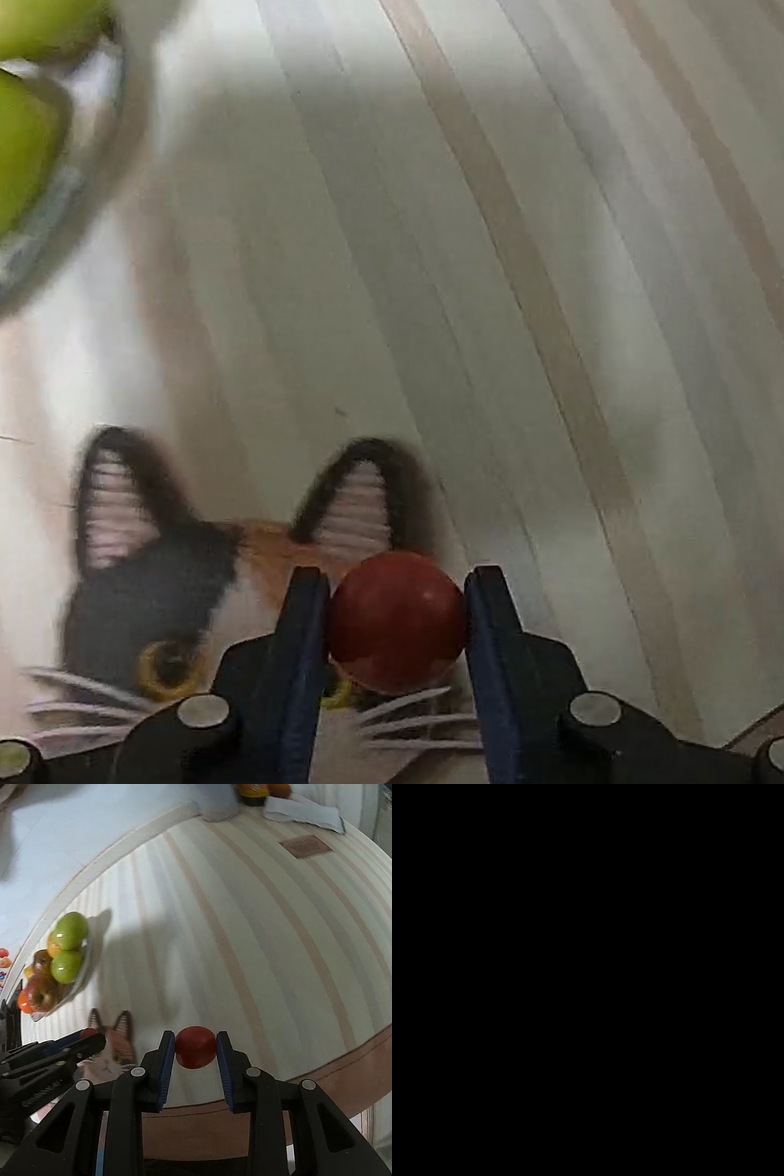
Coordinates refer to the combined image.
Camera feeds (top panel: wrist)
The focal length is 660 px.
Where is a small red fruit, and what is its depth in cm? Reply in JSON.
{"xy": [396, 621], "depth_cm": 9.8}
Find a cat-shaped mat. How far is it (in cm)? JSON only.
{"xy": [171, 597], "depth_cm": 16.6}
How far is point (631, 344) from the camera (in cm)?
19.0
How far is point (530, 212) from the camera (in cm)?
19.2
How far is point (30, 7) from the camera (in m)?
0.114
